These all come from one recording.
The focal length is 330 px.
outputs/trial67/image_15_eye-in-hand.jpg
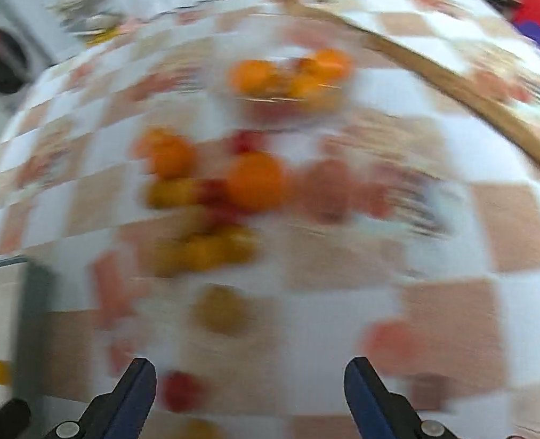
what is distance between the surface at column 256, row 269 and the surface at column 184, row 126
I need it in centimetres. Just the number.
15.3
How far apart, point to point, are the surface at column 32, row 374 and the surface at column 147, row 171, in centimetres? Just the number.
18.1
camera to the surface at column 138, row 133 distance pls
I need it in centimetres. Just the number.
28.3
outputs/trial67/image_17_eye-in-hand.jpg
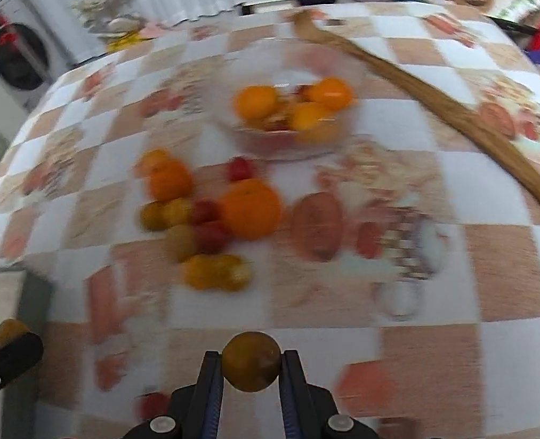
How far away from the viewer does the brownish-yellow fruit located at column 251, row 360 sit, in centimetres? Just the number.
9.8
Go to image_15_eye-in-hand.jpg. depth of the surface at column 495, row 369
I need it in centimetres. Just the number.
13.3
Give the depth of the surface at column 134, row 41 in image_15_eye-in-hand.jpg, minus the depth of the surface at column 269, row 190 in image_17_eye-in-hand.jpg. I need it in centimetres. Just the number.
21.0
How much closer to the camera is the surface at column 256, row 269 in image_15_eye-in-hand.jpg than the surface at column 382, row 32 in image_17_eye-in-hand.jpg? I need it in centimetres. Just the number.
14.9
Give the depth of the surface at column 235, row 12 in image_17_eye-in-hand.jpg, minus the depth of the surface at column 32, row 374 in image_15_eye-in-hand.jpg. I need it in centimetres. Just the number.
169.3
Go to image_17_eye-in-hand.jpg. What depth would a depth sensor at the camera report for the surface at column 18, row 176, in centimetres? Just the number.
34.2
